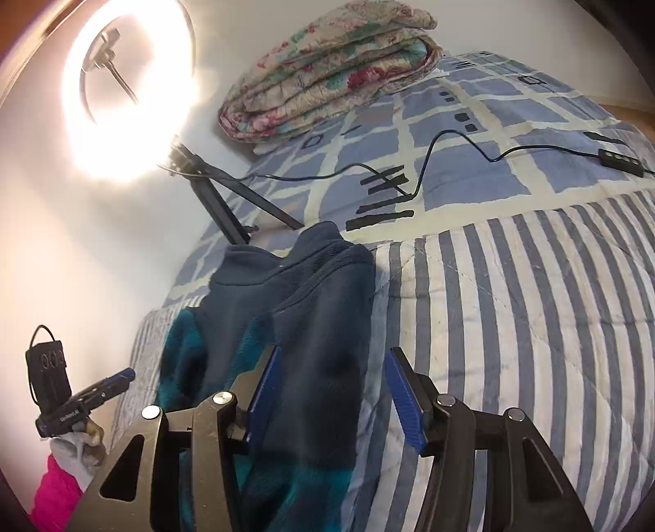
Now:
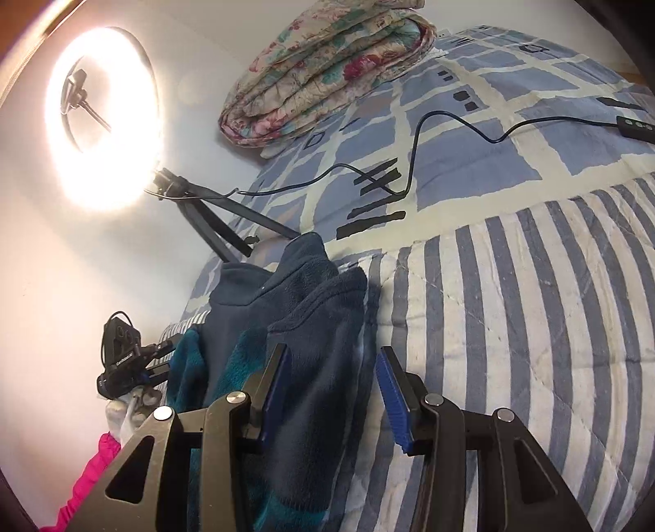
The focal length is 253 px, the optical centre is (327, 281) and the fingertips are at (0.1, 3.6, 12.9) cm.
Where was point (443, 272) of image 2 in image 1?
[457, 257]
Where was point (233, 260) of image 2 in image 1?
[241, 243]
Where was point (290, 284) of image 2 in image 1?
[311, 263]
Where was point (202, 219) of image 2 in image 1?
[214, 199]
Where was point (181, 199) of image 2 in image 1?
[195, 177]
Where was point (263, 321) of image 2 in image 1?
[278, 299]
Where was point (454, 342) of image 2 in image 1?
[470, 308]
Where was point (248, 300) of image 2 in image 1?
[260, 280]
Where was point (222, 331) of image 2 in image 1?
[226, 311]
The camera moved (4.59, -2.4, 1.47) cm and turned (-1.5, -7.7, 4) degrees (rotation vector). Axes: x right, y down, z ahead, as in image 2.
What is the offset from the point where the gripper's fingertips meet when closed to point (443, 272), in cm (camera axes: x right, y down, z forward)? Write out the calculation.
Same point in image 1: (457, 257)
Lens distortion: too large to triangulate
Depth ≈ 14.1 cm
Right of the camera ≈ 7.0 cm
Down from the camera ≈ -0.6 cm
From the fingertips = (right, down, depth) − fingertips = (7.0, -0.6, 14.1) − (0.1, 3.6, 12.9) = (6.9, -4.2, 1.2) cm
Between the fingers? no
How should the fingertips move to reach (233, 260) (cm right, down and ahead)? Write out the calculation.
Same point in image 1: (241, 243)
Lens distortion: small
With the camera's turn undone = (241, 243) rotated by (1.5, 7.7, -4) degrees = (275, 242)
Disparity in x = 275 − 233 = 42 px
Pixels from centre = 275 − 327 = -52 px
Depth = (focal length × move right − pixels from centre × move ahead) / disparity = (253 × 4.59 − (-52) × 1.47) / 42 = (1161.27 − (-76.44)) / 42 = 1237.71 / 42 = 29.5 cm
Right of the camera ≈ -11.5 cm
Down from the camera ≈ -2.6 cm
From the fingertips = (right, down, depth) − fingertips = (-11.5, -2.6, 29.5) − (0.1, 3.6, 12.9) = (-11.6, -6.2, 16.6) cm
Between the fingers? no
